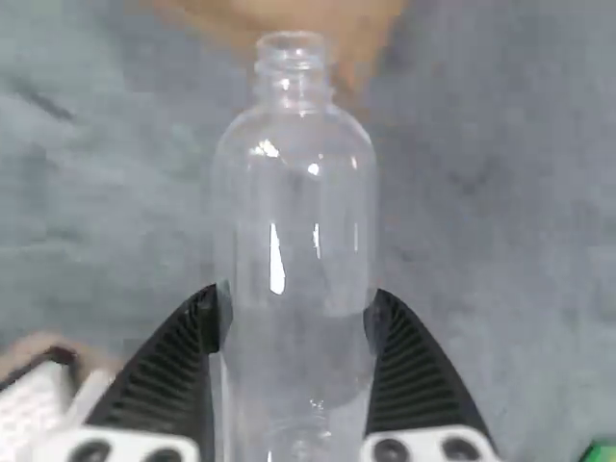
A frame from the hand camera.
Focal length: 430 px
Prompt: Relative to the camera, is the spot at pixel column 535, row 339 nearer than the spot at pixel column 148, row 287?
[A] No
[B] Yes
Response: A

Prompt: Can you see whether the spot at pixel column 459, row 418 or the spot at pixel column 540, row 423 is farther from the camera?
[A] the spot at pixel column 459, row 418
[B] the spot at pixel column 540, row 423
Response: B

Prompt: In this picture, how far from the camera is the spot at pixel column 395, row 231?
[A] 167 millimeters
[B] 375 millimeters
[C] 561 millimeters
[D] 250 millimeters
Response: D

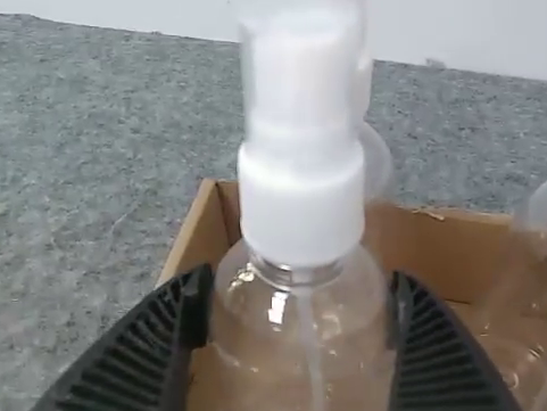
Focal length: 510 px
Prompt: Relative to the camera, is the spot at pixel column 446, row 75 nearer than the spot at pixel column 201, row 165?
[A] Yes
[B] No
Response: B

Prompt: Can you see whether the spot at pixel column 495, row 13 or the spot at pixel column 431, row 376 is farther from the camera?
[A] the spot at pixel column 431, row 376
[B] the spot at pixel column 495, row 13
Response: B

Prompt: In this picture, how far from the camera is the spot at pixel column 537, row 18?
[A] 845 millimeters
[B] 387 millimeters
Response: B

